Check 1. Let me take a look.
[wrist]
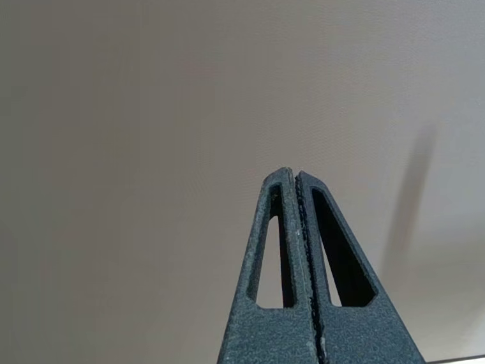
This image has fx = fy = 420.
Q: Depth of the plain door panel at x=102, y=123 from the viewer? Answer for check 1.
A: The camera is 0.45 m from the plain door panel at x=102, y=123.
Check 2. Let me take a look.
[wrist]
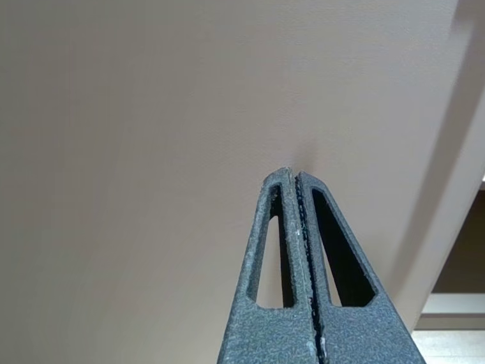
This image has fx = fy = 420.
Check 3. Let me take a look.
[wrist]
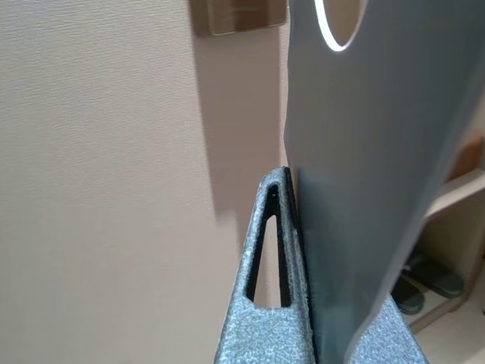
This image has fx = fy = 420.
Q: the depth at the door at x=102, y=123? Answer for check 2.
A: I'd estimate 0.46 m.
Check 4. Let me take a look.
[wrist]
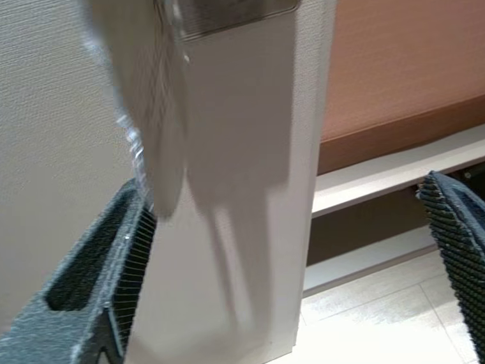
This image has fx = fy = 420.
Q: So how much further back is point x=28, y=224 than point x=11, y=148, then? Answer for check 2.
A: Depth difference is 0.07 m.
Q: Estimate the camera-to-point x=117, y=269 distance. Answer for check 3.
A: Around 0.37 m.
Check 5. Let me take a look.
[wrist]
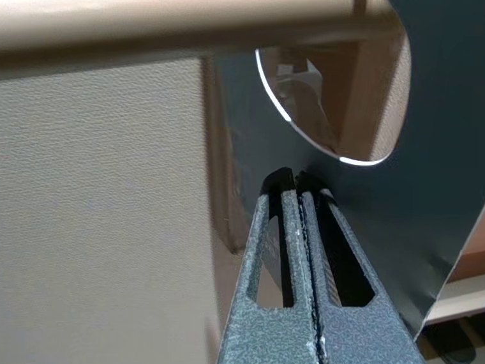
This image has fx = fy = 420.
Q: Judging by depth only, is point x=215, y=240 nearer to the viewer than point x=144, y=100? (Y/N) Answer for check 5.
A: N
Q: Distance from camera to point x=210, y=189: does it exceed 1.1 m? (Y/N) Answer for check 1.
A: N
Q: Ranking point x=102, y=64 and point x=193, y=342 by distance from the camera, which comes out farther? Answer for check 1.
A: I think point x=193, y=342.
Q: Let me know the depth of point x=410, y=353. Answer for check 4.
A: 0.90 m.
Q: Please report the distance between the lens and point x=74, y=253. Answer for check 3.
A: Looks like 0.34 m.
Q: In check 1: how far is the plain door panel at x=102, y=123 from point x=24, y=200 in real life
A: Around 0.16 m.
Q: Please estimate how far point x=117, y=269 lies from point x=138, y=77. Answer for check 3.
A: Straight line: 0.17 m.
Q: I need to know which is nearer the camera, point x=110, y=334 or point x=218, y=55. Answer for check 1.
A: Going with point x=218, y=55.
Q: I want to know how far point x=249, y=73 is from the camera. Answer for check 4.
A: Point x=249, y=73 sits about 0.25 m away.
